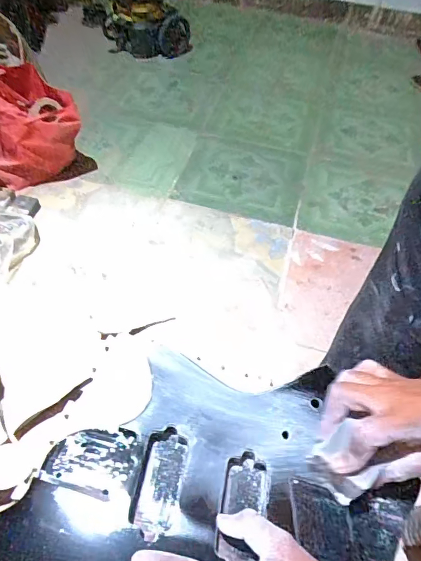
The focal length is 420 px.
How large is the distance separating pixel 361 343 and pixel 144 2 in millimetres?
1599

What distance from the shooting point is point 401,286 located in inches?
21.10

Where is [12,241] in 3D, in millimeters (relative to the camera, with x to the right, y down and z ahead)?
(-490, -95, 1040)

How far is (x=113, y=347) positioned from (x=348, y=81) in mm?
1751

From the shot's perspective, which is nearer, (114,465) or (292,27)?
(114,465)

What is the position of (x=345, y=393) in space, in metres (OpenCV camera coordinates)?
(0.117, 0.098, 0.365)

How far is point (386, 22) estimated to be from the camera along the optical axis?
2.135 meters

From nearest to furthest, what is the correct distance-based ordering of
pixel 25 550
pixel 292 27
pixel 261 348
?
1. pixel 25 550
2. pixel 261 348
3. pixel 292 27

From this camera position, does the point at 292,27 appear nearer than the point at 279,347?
No

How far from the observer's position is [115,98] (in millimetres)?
1538

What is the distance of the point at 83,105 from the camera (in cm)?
142.9

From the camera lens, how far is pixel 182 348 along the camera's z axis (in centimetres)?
99.1

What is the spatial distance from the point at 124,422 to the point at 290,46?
1.860 meters

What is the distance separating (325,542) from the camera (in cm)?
35.0

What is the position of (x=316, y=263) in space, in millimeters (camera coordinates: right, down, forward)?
(291, -43, 1184)

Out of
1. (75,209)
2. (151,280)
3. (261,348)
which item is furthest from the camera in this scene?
(75,209)

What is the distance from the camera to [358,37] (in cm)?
202.9

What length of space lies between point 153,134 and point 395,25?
1.433 meters

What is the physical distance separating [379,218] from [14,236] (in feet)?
3.335

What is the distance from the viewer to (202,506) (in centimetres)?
35.2

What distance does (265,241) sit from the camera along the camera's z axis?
1.208m

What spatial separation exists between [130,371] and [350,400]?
0.220 metres
